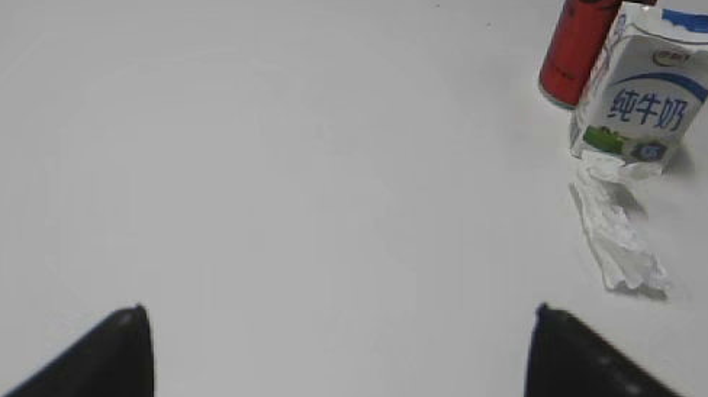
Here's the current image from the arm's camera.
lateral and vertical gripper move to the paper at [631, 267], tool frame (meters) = right 0.177, then down 0.132
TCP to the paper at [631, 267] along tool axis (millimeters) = 273
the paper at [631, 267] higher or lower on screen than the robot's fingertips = higher
